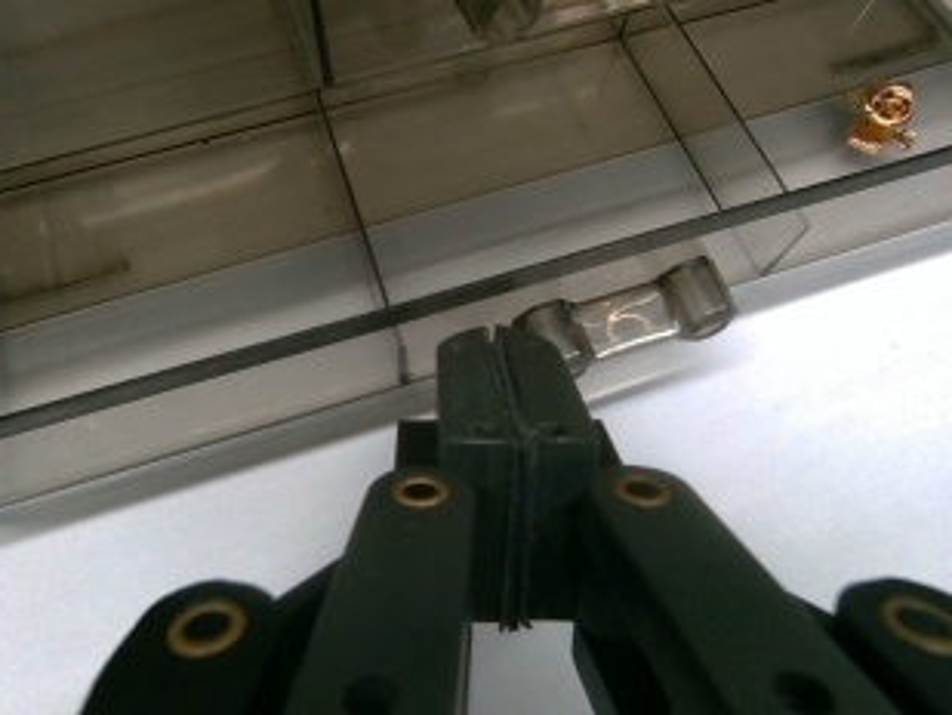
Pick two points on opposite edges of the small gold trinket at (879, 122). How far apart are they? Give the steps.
Actual size ≈ 1.4 cm
Edge pixels: (879, 84), (879, 149)
Size in pixels = 149 - 84 = 65 px
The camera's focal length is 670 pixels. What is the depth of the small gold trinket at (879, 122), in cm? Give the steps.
Depth = focal length · actual size / size in pixels = 670 · 1.4 / 65 = 14.4 cm
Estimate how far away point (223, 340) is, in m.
0.127
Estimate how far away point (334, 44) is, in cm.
9.5
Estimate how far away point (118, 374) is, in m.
0.124
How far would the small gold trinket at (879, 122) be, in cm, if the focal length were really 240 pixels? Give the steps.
Depth = focal length · actual size / size in pixels = 240 · 1.4 / 65 = 5.2 cm
